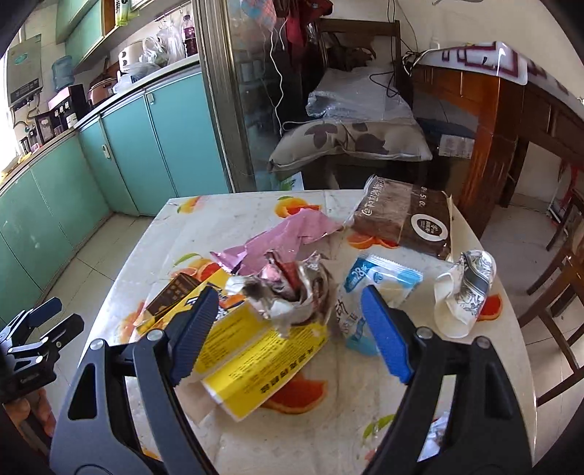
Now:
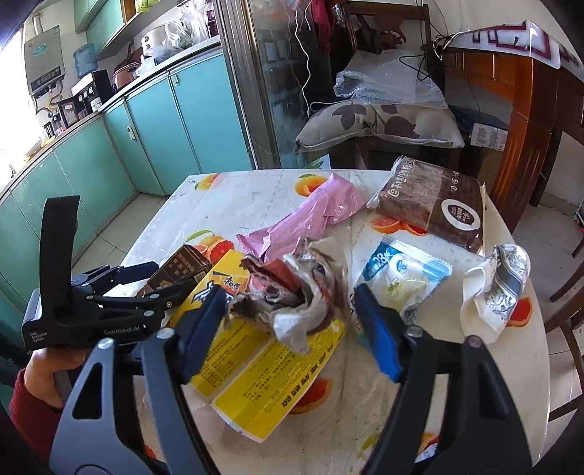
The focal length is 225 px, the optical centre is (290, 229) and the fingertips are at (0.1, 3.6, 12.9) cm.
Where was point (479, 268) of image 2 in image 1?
[447, 274]
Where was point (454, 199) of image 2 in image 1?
[423, 213]
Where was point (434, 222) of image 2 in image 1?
[405, 236]
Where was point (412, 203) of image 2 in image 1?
[384, 220]
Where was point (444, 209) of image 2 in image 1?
[414, 223]
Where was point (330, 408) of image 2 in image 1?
[330, 405]
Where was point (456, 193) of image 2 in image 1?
[425, 208]
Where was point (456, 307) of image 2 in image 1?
[430, 308]
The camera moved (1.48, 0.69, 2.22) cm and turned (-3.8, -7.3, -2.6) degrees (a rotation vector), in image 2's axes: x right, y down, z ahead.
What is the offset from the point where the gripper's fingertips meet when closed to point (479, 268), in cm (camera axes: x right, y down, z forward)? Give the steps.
Match in image 1: (447, 274)
Lens distortion: too large to triangulate
Depth by eye ≈ 12.8 cm
Right of the camera ≈ 14.7 cm
Down from the camera ≈ 3.1 cm
From the fingertips = (right, down, depth) - fingertips = (14.7, 3.1, 12.8) - (0.1, 3.6, 12.9) = (14.6, -0.5, -0.1) cm
Between the fingers? no
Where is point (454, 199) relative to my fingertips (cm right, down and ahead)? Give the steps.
Match in image 1: (423, 213)
Lens distortion: too large to triangulate
Depth by eye ≈ 21.2 cm
Right of the camera ≈ 19.3 cm
Down from the camera ≈ -3.5 cm
From the fingertips = (right, down, depth) - fingertips = (19.3, -3.5, 21.2) - (0.1, 3.6, 12.9) = (19.2, -7.1, 8.3) cm
Between the fingers? no
